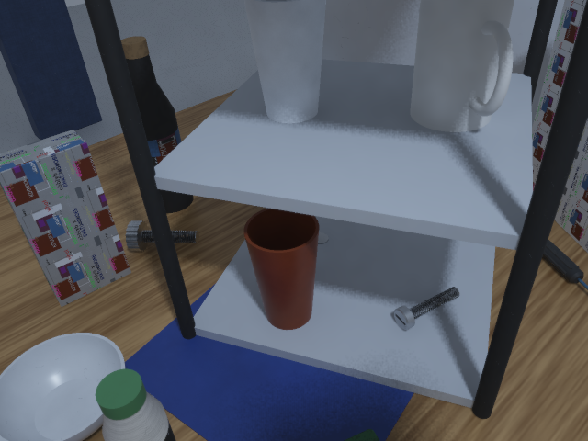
lens-to-screwdriver near <563, 264> distance: 56.1 centimeters
the cup near <284, 267> z-depth: 44.8 centimeters
the bolt near <143, 237> distance to camera: 63.2 centimeters
depth to the mug near <461, 62>: 40.3 centimeters
farther from lens, pixel <587, 152> or pixel <239, 380>: pixel <587, 152>
